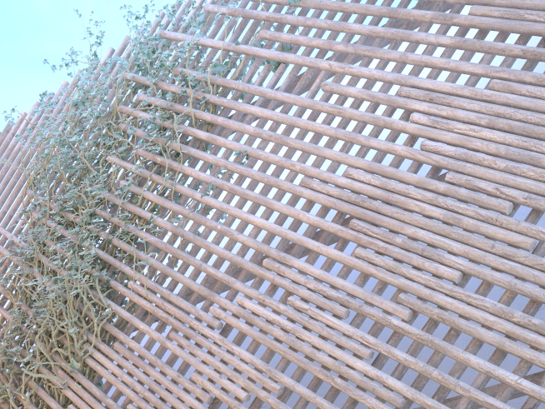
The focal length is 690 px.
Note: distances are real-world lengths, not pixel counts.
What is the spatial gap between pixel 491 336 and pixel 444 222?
0.45 m

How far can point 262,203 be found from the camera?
8.82 ft

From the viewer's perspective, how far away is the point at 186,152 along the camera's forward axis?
10.2 feet

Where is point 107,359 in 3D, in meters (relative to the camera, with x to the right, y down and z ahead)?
(-0.66, 0.58, 2.68)

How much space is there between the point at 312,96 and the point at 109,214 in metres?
0.99

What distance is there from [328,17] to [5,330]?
1.85 m

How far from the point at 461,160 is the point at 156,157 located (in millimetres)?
1388

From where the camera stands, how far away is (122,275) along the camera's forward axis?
3015mm

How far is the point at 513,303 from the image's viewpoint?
10.7 ft

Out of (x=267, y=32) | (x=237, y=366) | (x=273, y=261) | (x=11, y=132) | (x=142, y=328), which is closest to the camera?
(x=237, y=366)

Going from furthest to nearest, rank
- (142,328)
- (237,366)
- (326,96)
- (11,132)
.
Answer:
(11,132) → (326,96) → (142,328) → (237,366)

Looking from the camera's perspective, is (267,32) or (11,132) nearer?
(267,32)

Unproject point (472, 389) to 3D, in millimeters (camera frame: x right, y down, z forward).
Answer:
(545, 475, 1829)

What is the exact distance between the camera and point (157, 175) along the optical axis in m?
3.14

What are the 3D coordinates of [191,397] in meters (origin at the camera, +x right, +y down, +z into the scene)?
(-0.28, 0.64, 2.34)

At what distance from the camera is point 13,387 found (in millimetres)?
2910

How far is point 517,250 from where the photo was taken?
202 cm

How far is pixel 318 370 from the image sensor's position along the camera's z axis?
83.5 inches

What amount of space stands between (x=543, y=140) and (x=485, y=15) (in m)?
0.57

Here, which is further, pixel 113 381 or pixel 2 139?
pixel 2 139

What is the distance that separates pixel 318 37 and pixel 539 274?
1539 mm

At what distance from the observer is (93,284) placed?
290cm
